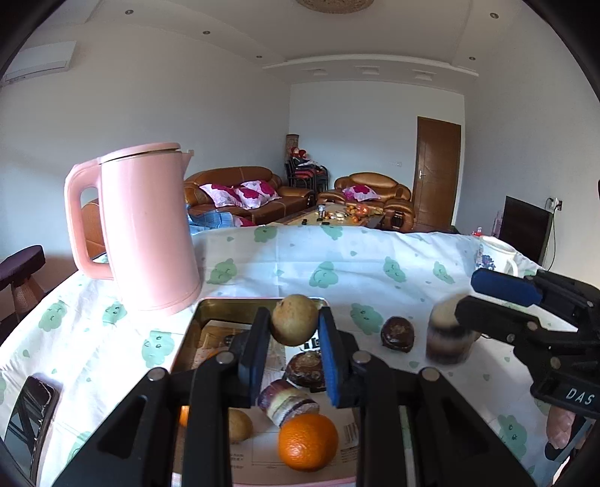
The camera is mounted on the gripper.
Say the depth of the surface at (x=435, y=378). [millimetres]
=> 60 mm
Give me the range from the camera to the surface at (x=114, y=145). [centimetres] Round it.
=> 156 cm
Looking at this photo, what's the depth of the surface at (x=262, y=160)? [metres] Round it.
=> 3.81 m
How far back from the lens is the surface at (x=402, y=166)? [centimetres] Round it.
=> 366 cm
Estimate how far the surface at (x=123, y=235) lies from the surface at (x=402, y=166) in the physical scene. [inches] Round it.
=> 173 in
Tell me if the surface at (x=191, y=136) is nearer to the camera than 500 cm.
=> yes
